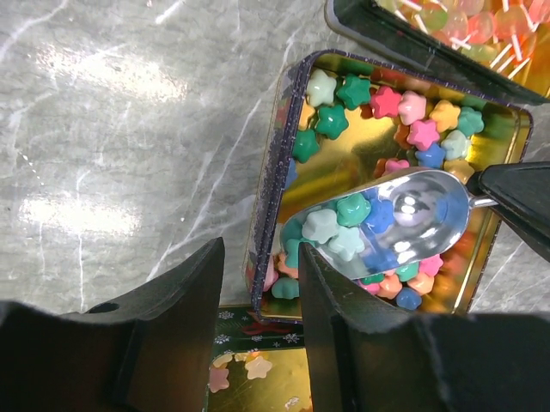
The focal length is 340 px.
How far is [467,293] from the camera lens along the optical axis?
26.2cm

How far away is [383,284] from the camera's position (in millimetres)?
278

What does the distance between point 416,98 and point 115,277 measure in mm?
251

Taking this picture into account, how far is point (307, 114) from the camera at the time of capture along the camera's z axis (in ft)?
0.729

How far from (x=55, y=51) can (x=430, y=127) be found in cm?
25.2

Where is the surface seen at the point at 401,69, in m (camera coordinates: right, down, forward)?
(0.075, -0.081, 0.195)

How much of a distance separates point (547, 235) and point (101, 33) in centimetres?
27.8

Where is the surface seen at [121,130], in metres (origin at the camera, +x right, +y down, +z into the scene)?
(-0.097, -0.050, 0.214)

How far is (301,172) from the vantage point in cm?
24.9

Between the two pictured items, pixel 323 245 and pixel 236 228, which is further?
pixel 236 228

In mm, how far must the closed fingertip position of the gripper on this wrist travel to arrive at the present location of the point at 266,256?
56

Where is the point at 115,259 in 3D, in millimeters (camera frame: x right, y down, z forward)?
(-110, 36, 234)

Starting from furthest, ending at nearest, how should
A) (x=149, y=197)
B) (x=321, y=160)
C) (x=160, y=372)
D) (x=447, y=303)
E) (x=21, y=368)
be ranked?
(x=447, y=303) > (x=321, y=160) > (x=149, y=197) > (x=160, y=372) > (x=21, y=368)

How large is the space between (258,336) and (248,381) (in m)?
0.076

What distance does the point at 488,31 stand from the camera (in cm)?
24.8

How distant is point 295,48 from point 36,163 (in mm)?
183

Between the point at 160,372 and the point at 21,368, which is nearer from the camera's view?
the point at 21,368

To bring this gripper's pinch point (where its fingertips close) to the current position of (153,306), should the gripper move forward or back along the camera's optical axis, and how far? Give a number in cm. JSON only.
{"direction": "back", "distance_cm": 7.3}

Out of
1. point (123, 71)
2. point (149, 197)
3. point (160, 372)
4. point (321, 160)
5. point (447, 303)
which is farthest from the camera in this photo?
point (447, 303)

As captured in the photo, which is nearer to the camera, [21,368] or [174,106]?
[21,368]

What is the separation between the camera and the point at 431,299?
289 millimetres

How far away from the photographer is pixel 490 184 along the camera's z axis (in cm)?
18.8

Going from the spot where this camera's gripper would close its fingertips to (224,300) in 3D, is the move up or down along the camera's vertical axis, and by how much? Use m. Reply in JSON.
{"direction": "down", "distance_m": 0.055}

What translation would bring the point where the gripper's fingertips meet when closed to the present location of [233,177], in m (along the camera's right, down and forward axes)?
(-0.023, -0.040, 0.091)

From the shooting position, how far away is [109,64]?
0.203m

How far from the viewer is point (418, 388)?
1.38 inches

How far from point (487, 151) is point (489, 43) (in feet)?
0.265
